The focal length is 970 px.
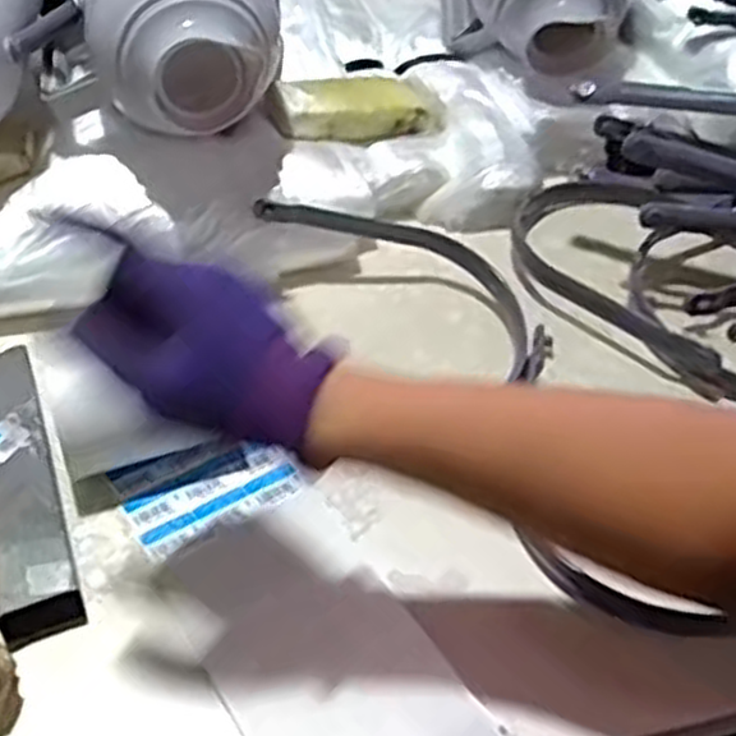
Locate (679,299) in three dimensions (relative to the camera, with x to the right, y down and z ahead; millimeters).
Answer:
(225, -54, 744)

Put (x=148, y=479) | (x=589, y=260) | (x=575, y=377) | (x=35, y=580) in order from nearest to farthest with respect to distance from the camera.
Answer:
(x=35, y=580)
(x=148, y=479)
(x=575, y=377)
(x=589, y=260)

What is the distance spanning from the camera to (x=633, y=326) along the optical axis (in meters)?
0.690

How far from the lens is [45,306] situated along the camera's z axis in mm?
681

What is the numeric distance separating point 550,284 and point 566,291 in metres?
0.016

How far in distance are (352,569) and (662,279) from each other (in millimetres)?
343

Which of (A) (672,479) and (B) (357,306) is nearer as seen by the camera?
(A) (672,479)

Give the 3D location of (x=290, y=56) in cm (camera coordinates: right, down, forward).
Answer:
(-7.2, -29.2, 87.7)

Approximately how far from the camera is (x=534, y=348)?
69.8 cm

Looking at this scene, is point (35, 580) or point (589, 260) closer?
point (35, 580)

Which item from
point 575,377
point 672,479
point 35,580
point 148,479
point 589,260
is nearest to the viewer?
point 672,479

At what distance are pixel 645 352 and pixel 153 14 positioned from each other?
16.27 inches

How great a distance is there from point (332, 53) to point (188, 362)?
1.789 ft

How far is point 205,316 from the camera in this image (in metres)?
0.438

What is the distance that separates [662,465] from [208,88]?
43.5 centimetres

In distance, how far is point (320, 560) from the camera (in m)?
0.586

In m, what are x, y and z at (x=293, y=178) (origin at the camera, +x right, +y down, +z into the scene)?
(-0.057, -0.144, 0.721)

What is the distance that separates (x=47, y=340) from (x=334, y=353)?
0.985ft

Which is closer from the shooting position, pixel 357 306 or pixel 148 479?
pixel 148 479

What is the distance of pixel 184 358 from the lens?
433 millimetres

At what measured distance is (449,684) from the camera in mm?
536

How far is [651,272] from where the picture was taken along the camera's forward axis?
0.763 metres

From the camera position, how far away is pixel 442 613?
552 millimetres
